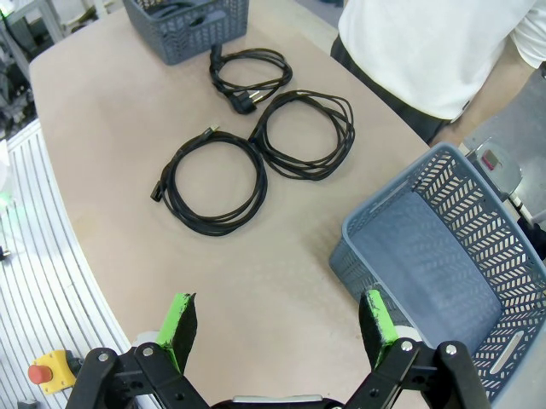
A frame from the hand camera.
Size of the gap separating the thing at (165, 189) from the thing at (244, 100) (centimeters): 4.5 centimeters
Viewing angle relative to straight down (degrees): 24 degrees
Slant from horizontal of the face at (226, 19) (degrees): 86 degrees
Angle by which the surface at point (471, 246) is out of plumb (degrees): 1 degree
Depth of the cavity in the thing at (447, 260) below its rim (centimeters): 12.1 centimeters
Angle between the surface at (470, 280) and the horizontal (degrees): 1 degree
